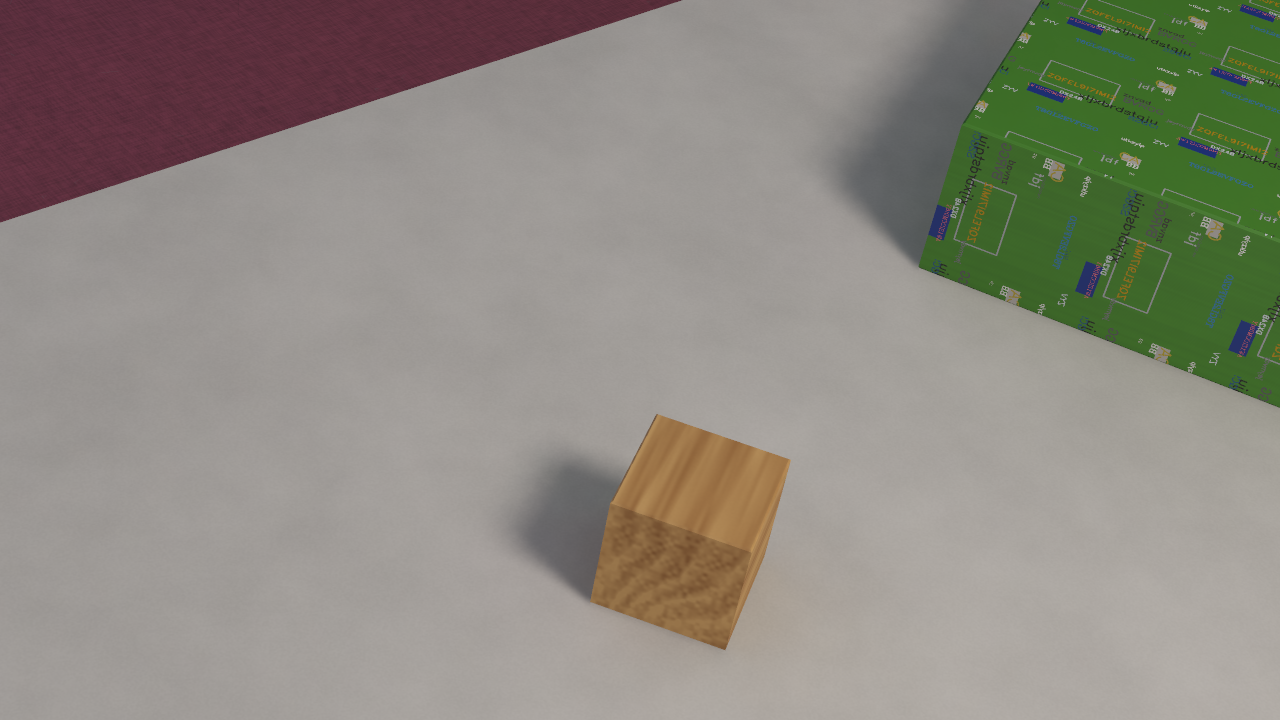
Based on this photo, what's the distance between the cube located at 689,530 and the spot at pixel 1031,294, in centimeters? Tell me briefly. Answer: That's roughly 20.5 centimeters.
How far back from the lens is the cube located at 689,530, in centimeters? Tell me briefly. Answer: Somewhere near 53.5 centimeters.
What's the depth of the spot at pixel 1031,294 in this frame, in centimeters? Tell me briefly. Answer: It's 68.9 centimeters away.
In this picture, how far from the camera is the spot at pixel 1256,307, in centimeters? Tell me briefly. Answer: The depth is 65.7 centimeters.
How long would a straight line from the spot at pixel 1016,29 to the spot at pixel 260,67 be, in centimeters? Tell me briefly. Answer: Close to 119.3 centimeters.
Which is farther away in this picture, the spot at pixel 966,252 or the spot at pixel 649,625? Tell me briefly. Answer: The more distant is the spot at pixel 966,252.
Distance of the spot at pixel 260,67 from the lens, in centimeters? Tell me briefly. Answer: 191.1 centimeters.
